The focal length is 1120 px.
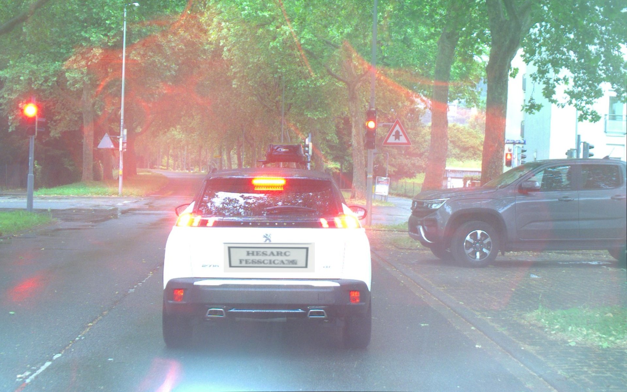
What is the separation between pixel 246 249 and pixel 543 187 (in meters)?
10.2

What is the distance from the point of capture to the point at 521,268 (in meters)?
18.4

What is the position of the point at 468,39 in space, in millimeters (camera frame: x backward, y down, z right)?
(-32402, -4381, 4550)

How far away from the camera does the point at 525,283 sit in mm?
15890

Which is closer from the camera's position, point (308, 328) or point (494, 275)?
point (308, 328)

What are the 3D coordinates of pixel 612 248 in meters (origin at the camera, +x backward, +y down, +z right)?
(-18.38, 0.91, 4.94)

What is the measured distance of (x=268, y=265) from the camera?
8903 mm

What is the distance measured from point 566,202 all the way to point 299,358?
1033cm

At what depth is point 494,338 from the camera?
34.5 ft

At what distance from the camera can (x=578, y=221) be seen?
18319 millimetres

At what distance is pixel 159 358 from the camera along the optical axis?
895 centimetres

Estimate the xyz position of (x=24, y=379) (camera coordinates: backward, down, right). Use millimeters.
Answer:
(-8120, 1353, -2080)

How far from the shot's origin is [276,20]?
55.4 meters

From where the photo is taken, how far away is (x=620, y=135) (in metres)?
56.1

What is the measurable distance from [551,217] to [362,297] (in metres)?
9.94

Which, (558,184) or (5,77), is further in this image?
(5,77)

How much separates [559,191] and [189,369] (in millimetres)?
10635

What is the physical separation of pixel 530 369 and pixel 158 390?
294 cm

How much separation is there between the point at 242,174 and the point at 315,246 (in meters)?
0.86

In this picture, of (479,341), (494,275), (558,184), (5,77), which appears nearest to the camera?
(479,341)

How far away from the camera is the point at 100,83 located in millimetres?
64279

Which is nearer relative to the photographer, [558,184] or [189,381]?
[189,381]

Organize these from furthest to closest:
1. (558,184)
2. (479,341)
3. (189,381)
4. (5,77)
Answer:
(5,77), (558,184), (479,341), (189,381)
